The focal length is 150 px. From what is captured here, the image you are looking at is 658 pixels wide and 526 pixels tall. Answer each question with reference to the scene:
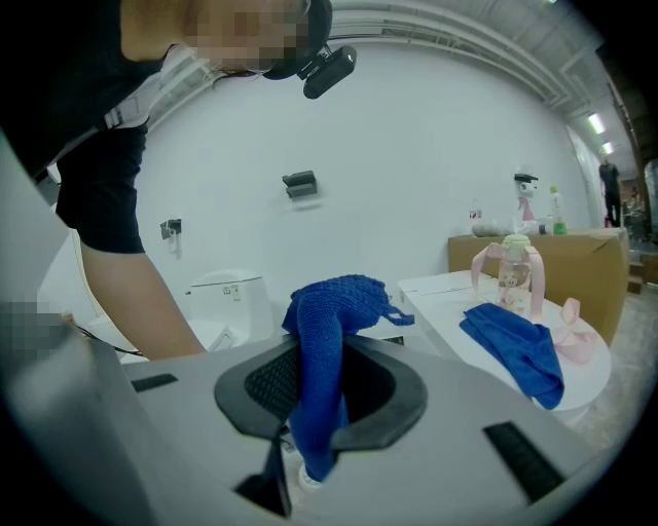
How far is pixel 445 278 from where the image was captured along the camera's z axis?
1.856ft

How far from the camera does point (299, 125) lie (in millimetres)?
839

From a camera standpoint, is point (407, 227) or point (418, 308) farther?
point (407, 227)

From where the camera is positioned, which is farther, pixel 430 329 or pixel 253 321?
pixel 253 321

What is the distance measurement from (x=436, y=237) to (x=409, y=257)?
20.9cm

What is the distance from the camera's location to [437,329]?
0.295 metres

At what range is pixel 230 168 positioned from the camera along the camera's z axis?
0.906m

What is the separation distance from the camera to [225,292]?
2.073 ft

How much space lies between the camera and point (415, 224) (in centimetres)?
81.2

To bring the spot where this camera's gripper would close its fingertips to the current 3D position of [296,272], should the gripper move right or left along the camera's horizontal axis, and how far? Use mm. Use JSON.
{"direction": "left", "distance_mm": 169}

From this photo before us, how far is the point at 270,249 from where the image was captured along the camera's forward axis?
90.5 centimetres

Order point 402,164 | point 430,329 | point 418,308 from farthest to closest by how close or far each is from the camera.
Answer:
point 402,164 → point 418,308 → point 430,329

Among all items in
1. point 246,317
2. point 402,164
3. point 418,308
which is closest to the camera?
point 418,308

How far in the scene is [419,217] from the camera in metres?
0.806

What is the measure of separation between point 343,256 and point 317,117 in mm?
944

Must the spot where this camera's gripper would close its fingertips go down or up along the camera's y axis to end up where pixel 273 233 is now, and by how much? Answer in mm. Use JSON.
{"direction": "up", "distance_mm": 204}

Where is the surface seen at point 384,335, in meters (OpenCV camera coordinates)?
(0.366, 0.488, 0.898)

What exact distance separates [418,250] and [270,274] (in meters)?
0.892

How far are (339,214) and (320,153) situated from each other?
405 mm

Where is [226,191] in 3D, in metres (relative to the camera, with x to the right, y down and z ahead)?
(-0.689, -0.466, 0.918)

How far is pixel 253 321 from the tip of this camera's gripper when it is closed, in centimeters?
64.3

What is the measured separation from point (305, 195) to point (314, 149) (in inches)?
12.21

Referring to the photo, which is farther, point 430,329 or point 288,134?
point 288,134

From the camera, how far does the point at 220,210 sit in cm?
93.0

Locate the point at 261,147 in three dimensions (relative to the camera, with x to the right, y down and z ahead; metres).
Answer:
(-0.438, -0.754, 0.873)

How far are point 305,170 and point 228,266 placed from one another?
2.620ft

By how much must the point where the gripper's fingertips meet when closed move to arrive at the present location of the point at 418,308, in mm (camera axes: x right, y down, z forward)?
(277, 93, 297)
